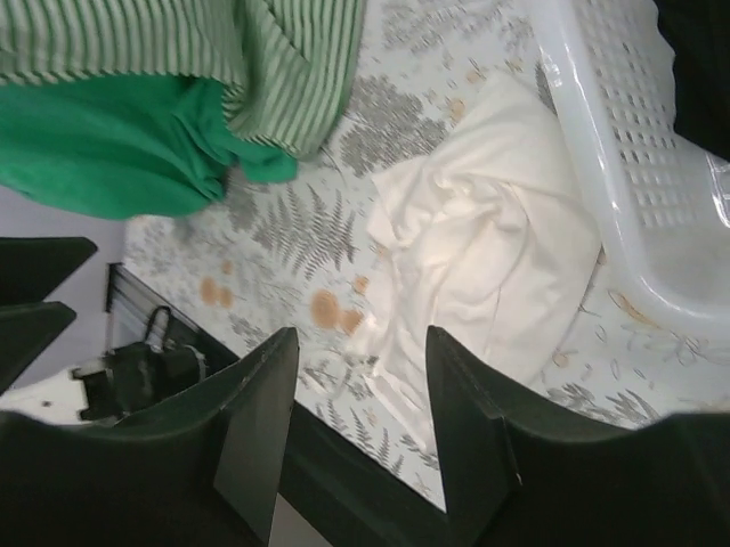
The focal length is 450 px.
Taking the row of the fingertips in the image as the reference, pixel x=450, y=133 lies above it.
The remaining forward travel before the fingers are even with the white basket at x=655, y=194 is 0.085 m.
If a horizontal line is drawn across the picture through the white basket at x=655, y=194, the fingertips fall below it.
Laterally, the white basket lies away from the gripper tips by 0.138 m to the right.
